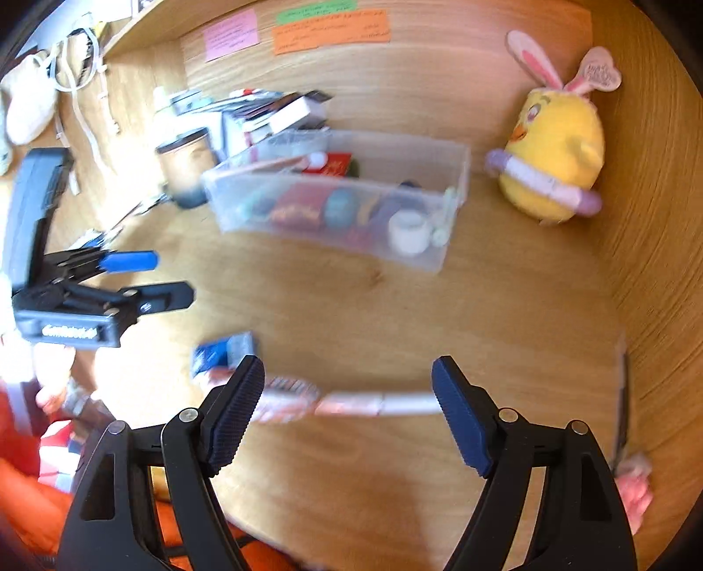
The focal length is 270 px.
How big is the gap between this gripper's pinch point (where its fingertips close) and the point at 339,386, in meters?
0.039

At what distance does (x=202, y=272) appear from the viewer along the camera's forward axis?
0.249 metres

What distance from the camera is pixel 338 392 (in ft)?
0.517

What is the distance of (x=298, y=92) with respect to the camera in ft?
1.166

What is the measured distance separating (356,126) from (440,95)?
15.4 cm

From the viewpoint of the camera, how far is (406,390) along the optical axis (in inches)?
6.09

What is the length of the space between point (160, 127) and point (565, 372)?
60.5 centimetres

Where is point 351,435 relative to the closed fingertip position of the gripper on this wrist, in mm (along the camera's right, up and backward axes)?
(2, -45, -9)

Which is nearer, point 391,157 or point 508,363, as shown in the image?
point 508,363

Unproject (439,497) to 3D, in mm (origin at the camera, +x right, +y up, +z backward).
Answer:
(49, -109, -106)

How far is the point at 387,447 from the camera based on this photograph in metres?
0.131

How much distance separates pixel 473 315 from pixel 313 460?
0.150 meters

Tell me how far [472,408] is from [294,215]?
0.718 feet

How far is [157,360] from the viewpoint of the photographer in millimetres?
178

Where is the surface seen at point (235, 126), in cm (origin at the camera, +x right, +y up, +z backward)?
(-17.5, 26.1, -34.5)

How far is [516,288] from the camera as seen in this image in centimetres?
20.3

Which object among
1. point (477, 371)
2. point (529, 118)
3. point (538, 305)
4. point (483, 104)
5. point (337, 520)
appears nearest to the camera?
point (337, 520)

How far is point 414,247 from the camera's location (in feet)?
0.697

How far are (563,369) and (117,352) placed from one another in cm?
37.6

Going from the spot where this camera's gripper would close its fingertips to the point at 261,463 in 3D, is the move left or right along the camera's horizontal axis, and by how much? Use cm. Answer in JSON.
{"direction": "left", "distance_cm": 5.0}

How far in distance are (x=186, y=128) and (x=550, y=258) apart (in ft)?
1.802

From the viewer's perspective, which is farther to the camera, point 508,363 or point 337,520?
point 508,363

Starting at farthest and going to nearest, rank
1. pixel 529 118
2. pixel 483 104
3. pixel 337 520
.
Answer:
pixel 483 104 → pixel 529 118 → pixel 337 520

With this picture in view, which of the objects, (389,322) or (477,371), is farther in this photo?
(389,322)

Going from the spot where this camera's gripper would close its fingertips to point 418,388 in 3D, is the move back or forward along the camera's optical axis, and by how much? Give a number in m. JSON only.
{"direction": "forward", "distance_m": 0.025}

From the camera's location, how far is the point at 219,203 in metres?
0.268

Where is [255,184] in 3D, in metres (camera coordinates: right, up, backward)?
(-0.084, 0.099, -0.227)
